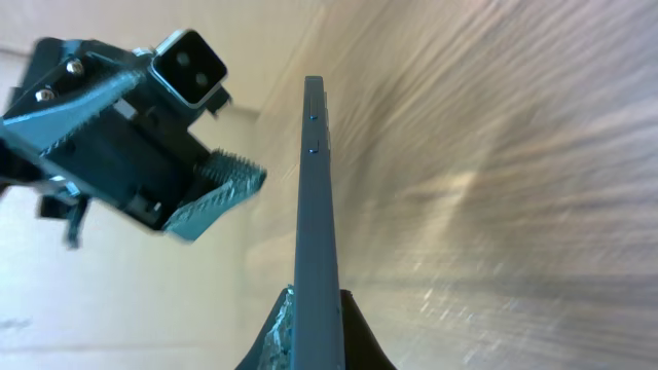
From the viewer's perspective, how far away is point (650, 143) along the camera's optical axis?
0.14m

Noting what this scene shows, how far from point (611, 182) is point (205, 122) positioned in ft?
3.05

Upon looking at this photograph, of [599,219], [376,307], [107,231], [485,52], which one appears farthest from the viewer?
[107,231]

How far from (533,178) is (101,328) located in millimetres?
885

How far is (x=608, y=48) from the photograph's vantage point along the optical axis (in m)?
0.16

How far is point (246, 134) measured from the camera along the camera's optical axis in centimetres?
97.8

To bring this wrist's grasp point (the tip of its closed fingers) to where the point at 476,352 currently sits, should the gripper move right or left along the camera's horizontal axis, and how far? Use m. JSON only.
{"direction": "right", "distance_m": 0.035}

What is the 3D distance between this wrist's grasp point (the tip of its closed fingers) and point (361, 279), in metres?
0.25

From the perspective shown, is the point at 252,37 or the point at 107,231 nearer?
the point at 252,37

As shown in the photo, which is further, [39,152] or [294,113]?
[294,113]

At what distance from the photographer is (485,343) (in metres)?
0.07

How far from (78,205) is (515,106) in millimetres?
306

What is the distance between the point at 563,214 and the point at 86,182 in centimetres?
25.6

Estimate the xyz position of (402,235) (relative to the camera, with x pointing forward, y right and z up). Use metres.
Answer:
(0.285, 0.065, -0.045)

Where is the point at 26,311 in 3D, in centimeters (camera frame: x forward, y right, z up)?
(69.3, -62.7, -27.0)

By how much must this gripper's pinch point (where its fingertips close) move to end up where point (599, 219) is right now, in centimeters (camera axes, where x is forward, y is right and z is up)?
(5.7, 12.6, 1.8)

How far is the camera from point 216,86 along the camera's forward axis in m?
0.25

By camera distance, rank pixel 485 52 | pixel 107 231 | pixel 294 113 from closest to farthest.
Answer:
pixel 485 52
pixel 294 113
pixel 107 231

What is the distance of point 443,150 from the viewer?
250mm

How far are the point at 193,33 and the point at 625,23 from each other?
0.25 metres

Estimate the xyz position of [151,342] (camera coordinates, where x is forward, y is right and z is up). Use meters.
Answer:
(0.069, -0.036, -0.033)

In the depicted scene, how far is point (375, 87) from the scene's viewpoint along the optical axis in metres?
0.35

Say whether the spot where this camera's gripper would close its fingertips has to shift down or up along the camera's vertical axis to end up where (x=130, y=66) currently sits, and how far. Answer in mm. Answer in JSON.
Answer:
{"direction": "up", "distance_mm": 87}

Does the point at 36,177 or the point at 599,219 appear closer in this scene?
the point at 599,219

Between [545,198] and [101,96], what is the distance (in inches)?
8.74

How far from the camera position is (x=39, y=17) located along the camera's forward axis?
25.12 inches

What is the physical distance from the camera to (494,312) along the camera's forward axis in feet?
0.64
